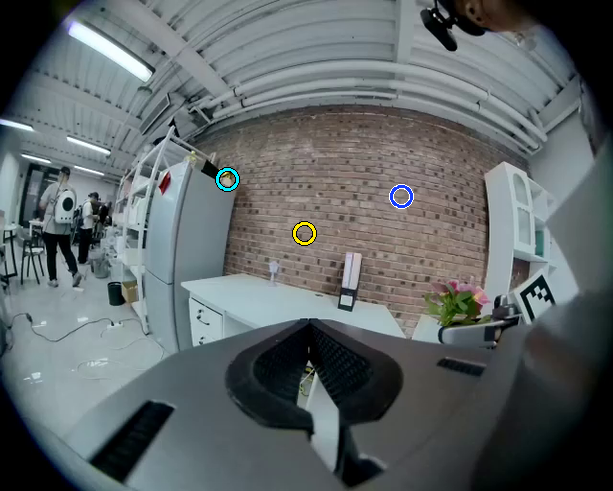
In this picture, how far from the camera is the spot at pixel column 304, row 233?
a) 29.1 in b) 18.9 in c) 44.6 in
c
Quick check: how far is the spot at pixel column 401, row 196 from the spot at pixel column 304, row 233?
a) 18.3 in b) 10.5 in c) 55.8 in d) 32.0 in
d
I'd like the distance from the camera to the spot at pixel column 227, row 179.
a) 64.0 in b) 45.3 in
b
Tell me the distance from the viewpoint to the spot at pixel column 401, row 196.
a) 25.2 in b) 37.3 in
b
